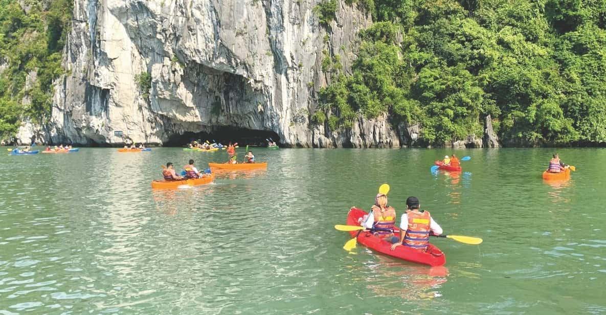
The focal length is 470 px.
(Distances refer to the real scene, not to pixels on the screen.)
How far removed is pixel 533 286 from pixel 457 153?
120 feet

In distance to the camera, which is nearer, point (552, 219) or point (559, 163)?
point (552, 219)

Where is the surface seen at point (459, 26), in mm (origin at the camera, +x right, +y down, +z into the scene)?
(19154, -15993, 57688)

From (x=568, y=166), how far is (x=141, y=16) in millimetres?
52336

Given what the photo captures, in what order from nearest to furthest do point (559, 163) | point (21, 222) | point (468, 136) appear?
point (21, 222) < point (559, 163) < point (468, 136)

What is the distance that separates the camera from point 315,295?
916 centimetres

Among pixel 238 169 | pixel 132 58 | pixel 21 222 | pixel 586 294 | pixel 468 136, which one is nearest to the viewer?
pixel 586 294

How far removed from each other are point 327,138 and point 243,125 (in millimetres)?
13946

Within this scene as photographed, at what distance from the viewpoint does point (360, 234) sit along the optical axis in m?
12.6

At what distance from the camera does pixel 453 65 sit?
55.6 metres

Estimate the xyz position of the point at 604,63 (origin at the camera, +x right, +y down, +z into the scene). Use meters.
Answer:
(33.49, -10.49, 52.41)

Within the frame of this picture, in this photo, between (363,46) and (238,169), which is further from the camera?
(363,46)

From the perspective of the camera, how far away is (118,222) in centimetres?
1571

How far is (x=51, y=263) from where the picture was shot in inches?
445

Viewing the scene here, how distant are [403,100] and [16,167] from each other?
39.0 metres

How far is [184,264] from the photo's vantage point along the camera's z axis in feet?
36.4

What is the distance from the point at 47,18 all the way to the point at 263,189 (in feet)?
235

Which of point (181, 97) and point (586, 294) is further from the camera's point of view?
point (181, 97)

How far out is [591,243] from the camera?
39.9 ft

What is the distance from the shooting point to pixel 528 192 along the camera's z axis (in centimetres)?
2048

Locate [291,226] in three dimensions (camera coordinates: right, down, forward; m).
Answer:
(-0.37, 2.17, 14.84)

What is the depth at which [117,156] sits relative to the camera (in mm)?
46625

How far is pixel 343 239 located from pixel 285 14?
155ft
